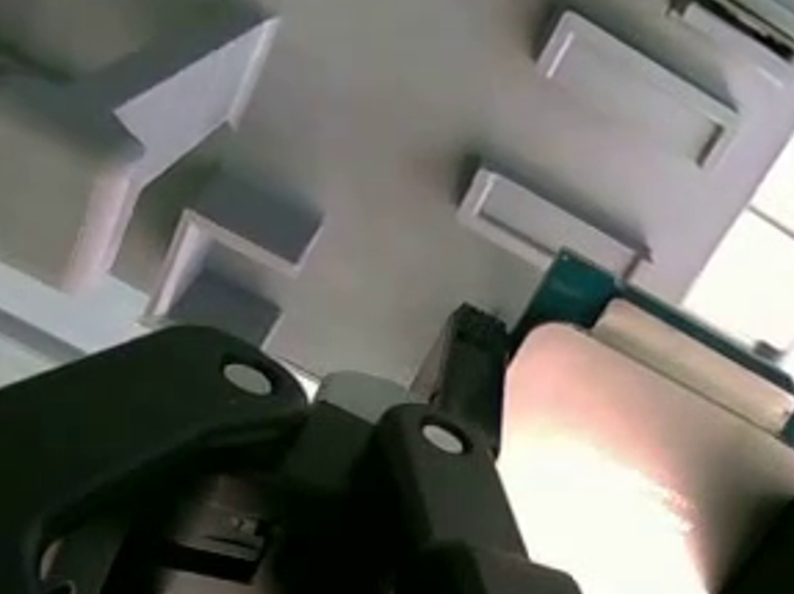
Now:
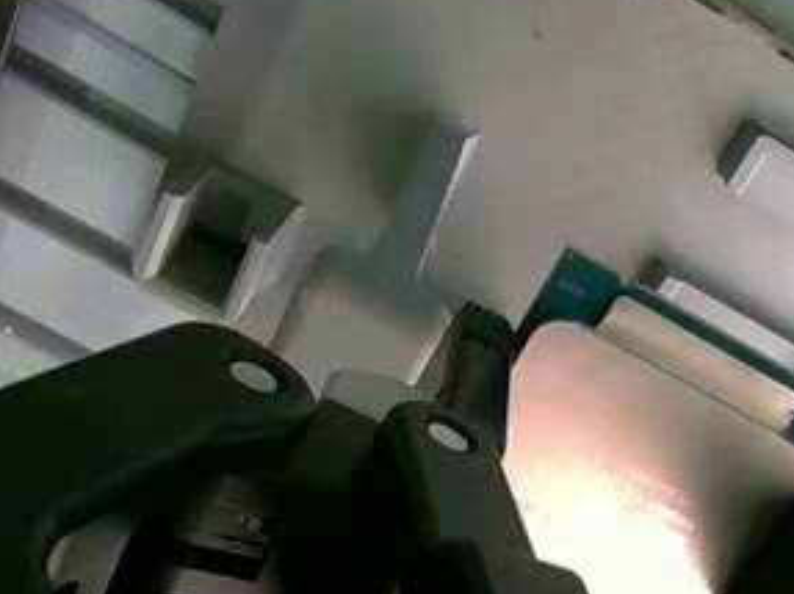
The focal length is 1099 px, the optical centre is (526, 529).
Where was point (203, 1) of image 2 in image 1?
out of view
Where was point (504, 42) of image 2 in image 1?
out of view
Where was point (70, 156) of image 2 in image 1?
out of view
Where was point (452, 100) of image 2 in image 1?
out of view
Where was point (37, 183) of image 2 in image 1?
out of view
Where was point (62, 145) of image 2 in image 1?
out of view
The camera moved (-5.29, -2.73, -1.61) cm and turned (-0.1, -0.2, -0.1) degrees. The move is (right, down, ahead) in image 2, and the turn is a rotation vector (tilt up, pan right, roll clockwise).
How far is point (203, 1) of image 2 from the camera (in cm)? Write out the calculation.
Match in image 1: out of view, so can't triangulate
Estimated depth ~ 30.3 cm
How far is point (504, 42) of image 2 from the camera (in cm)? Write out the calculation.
Match in image 1: out of view, so can't triangulate
Estimated depth ~ 30.2 cm
